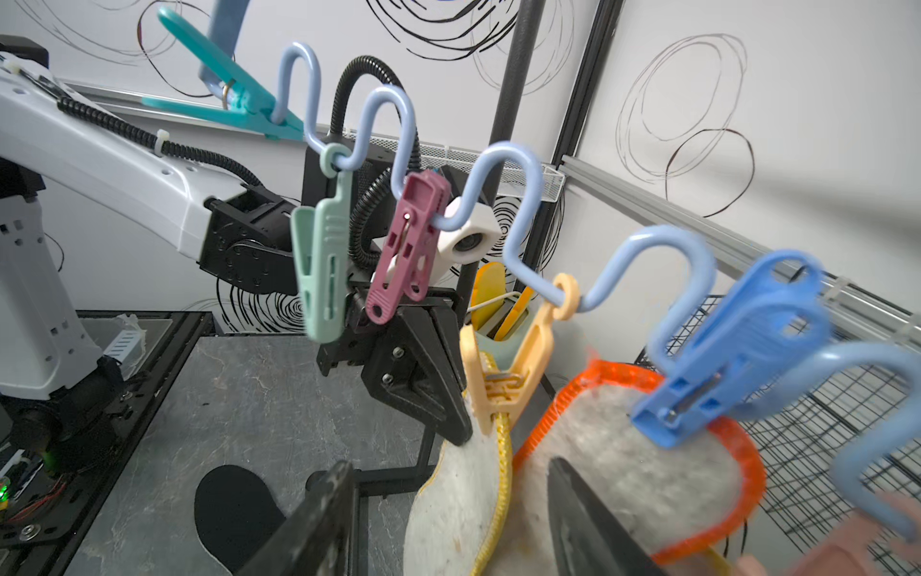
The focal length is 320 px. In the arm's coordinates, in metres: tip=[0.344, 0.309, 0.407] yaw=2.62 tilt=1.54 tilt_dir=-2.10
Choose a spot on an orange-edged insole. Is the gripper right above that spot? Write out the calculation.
Orange-edged insole: at (648, 463)
Where the gripper would land: below the picture
Gap right in the picture ~ 0.058 m
Gap up in the picture ~ 0.002 m
Picture right, in the arm's axes = (cos(yaw), sin(yaw)) = (cos(2.62), sin(2.62)) = (-0.867, 0.498)
Picture up, in the arm's axes = (-sin(yaw), cos(yaw)) = (-0.498, -0.867)
Move = gap right * picture right + gap up * picture up = 0.058 * (-0.867, 0.498) + 0.002 * (-0.498, -0.867) = (-0.051, 0.027) m
New position = tip + move = (0.344, 0.309) + (-0.051, 0.027) = (0.293, 0.336) m
Length of the move = sqrt((-0.051)**2 + 0.027**2) = 0.058 m
Lined up (within 0.02 m)? 0.058 >= 0.02, so no
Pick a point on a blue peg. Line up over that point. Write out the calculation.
Blue peg: at (722, 358)
Where the gripper would land: below the picture
Gap right in the picture ~ 0.057 m
Gap up in the picture ~ 0.002 m
Picture right, in the arm's axes = (cos(yaw), sin(yaw)) = (cos(2.62), sin(2.62)) = (-0.867, 0.498)
Picture up, in the arm's axes = (-sin(yaw), cos(yaw)) = (-0.498, -0.867)
Move = gap right * picture right + gap up * picture up = 0.057 * (-0.867, 0.498) + 0.002 * (-0.498, -0.867) = (-0.050, 0.027) m
New position = tip + move = (0.344, 0.309) + (-0.050, 0.027) = (0.294, 0.336) m
Length of the move = sqrt((-0.050)**2 + 0.027**2) = 0.057 m
Lined up already (within 0.02 m)? 0.057 >= 0.02, so no
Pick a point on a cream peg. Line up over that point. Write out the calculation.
Cream peg: at (508, 384)
Where the gripper would land: below the picture
Gap right in the picture ~ 0.021 m
Gap up in the picture ~ 0.033 m
Picture right, in the arm's axes = (cos(yaw), sin(yaw)) = (cos(2.62), sin(2.62)) = (-0.867, 0.498)
Picture up, in the arm's axes = (-sin(yaw), cos(yaw)) = (-0.498, -0.867)
Move = gap right * picture right + gap up * picture up = 0.021 * (-0.867, 0.498) + 0.033 * (-0.498, -0.867) = (-0.035, -0.018) m
New position = tip + move = (0.344, 0.309) + (-0.035, -0.018) = (0.309, 0.291) m
Length of the move = sqrt((-0.035)**2 + (-0.018)**2) = 0.039 m
Lined up already (within 0.02 m)? 0.039 >= 0.02, so no
